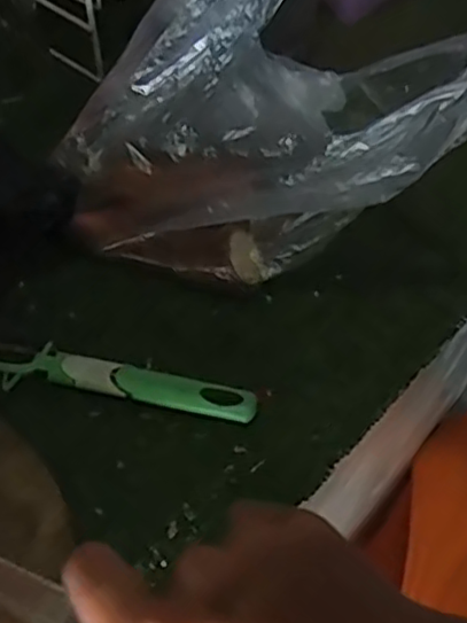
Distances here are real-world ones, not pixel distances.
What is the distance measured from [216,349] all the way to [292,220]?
0.086m

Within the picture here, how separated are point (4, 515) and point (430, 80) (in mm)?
301

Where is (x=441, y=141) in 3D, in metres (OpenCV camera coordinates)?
(0.093, -0.076, 0.320)

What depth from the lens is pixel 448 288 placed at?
1.482 ft

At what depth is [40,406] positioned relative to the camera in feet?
1.272

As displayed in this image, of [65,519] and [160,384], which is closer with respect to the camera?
[65,519]

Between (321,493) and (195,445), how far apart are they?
0.739 feet

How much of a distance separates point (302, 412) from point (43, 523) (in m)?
0.142

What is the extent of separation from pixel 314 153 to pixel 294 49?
0.324m

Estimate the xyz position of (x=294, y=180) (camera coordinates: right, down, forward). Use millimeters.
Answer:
(29, -63, 348)

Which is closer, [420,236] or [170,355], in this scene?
[170,355]

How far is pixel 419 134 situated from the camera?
321 mm

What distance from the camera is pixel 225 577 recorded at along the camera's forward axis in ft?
0.746

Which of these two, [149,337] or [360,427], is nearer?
[360,427]

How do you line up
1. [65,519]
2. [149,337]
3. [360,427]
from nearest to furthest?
[65,519]
[360,427]
[149,337]

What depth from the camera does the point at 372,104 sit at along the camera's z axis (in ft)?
1.276

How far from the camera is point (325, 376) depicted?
40.6 cm

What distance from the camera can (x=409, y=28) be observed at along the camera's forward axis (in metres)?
0.691

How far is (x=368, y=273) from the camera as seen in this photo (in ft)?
1.489

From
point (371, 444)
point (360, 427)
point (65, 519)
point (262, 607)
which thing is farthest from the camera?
point (371, 444)

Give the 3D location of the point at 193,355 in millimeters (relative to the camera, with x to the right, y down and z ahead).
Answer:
(-23, 25, 421)

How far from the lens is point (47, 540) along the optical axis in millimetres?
330

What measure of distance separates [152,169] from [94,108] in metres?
0.051
